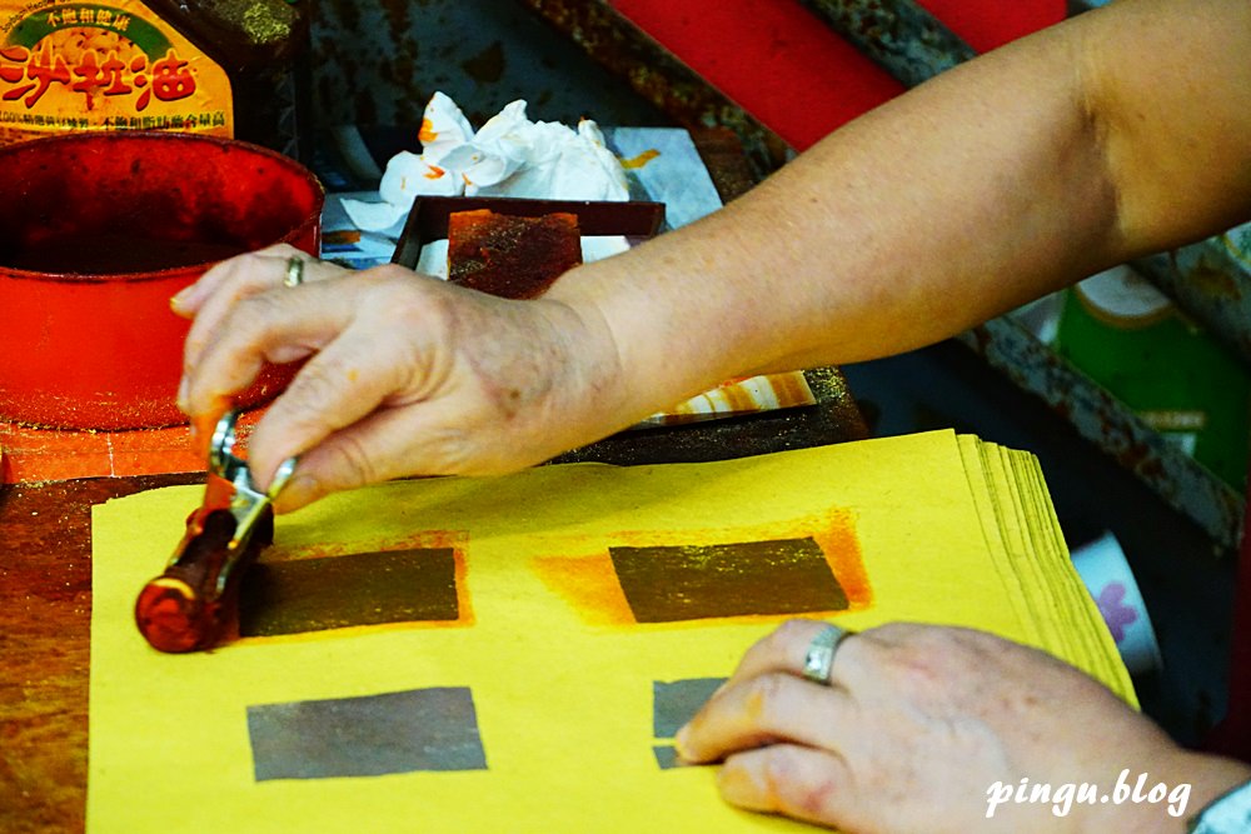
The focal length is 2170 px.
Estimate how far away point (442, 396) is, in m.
0.65
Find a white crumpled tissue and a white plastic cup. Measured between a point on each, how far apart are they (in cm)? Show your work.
White crumpled tissue: pixel (493, 163), depth: about 88.7 cm
White plastic cup: pixel (1119, 602), depth: about 83.6 cm
Offset across the image: about 30.1 cm
Depth offset = 88.7 - 83.6 = 5.1 cm
Distance = sqrt(offset across the image^2 + depth offset^2) = sqrt(30.1^2 + 5.1^2) = 30.5 cm
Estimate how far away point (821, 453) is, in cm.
73.6
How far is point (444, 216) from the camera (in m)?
0.85
